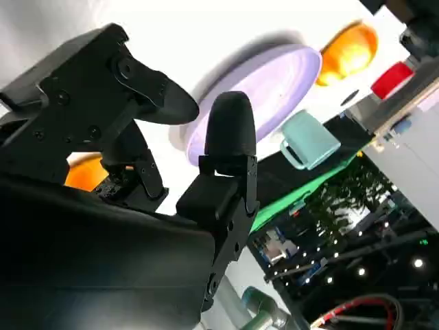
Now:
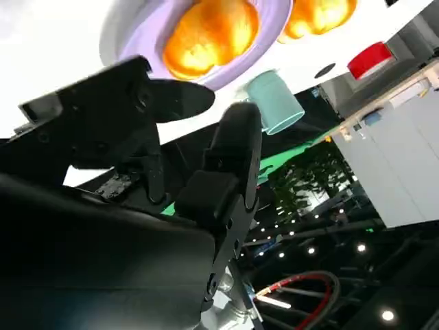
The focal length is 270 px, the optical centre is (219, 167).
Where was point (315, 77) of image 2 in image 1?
[341, 105]
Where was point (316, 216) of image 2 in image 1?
[360, 234]
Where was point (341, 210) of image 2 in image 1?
[386, 224]
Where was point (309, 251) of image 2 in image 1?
[359, 272]
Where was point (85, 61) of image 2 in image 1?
[157, 142]
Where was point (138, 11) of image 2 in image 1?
[199, 98]
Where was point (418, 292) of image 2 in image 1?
out of view
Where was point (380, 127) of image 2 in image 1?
[412, 133]
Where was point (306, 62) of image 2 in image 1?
[332, 95]
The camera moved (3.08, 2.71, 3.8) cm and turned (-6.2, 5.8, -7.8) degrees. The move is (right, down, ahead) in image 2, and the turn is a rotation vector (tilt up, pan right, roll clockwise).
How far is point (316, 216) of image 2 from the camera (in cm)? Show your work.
Same point in image 1: (360, 234)
Lens distortion: small
Corrected for the turn = (360, 234) rotated by (6.2, -5.8, 7.8) degrees = (317, 217)
Parallax in x = 317 - 316 = 1 px, too small to triangulate
Depth by eye ≈ 415.1 cm
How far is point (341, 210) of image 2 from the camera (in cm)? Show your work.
Same point in image 1: (386, 224)
Lens distortion: small
Corrected for the turn = (386, 224) rotated by (6.2, -5.8, 7.8) degrees = (341, 211)
Parallax in y = 211 - 210 = 1 px, too small to triangulate
Depth by eye ≈ 396.3 cm
